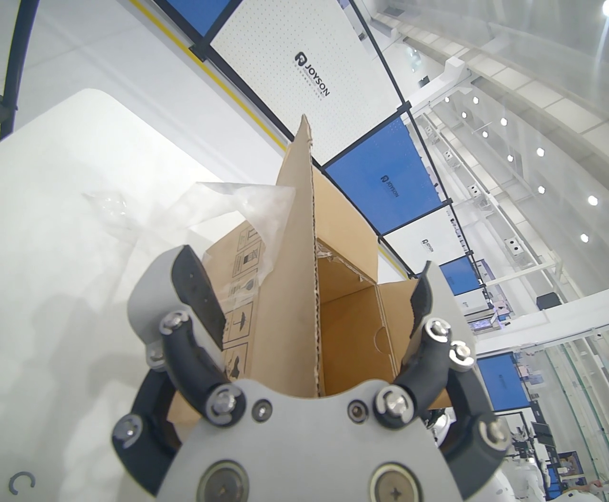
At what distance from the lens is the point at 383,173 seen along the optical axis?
101.77 inches

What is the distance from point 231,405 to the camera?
0.055m

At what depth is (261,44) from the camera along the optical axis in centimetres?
170.4

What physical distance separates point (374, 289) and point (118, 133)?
1.712ft

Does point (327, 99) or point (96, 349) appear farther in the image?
point (327, 99)

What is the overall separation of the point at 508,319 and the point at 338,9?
6.038 metres

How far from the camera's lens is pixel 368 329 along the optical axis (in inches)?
17.48

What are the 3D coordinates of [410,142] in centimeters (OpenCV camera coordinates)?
(103.7, -111.7, 230.3)

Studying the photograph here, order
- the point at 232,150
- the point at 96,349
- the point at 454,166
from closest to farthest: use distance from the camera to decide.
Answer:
the point at 96,349
the point at 232,150
the point at 454,166

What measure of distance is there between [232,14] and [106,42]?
0.933m

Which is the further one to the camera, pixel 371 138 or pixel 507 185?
pixel 507 185

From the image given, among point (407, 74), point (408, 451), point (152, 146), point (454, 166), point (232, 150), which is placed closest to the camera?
point (408, 451)

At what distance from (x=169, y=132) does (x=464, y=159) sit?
676.3cm

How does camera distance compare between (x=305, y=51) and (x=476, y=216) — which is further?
(x=476, y=216)

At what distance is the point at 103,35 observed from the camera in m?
1.095

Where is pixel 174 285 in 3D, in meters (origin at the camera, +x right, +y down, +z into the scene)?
(-0.050, 0.013, 0.083)

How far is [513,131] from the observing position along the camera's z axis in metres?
4.679

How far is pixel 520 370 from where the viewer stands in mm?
4300

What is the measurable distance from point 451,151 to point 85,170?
711.8 centimetres

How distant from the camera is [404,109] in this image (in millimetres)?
2069

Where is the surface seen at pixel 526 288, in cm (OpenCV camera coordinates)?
(485.6, 83.5, 481.3)

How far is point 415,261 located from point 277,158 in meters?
2.892

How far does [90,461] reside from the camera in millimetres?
183
